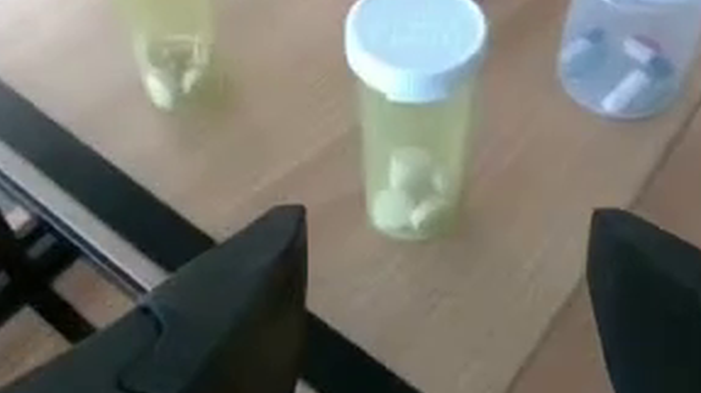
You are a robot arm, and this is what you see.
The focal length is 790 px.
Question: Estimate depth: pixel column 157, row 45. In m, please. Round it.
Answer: 0.20

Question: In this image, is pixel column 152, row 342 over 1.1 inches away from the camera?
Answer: yes

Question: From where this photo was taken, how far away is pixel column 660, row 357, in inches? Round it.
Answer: 3

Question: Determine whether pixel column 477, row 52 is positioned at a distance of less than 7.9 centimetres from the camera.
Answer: no

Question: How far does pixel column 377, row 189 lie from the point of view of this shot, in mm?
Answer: 179

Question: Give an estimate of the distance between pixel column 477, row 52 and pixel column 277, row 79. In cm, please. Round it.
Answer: 9

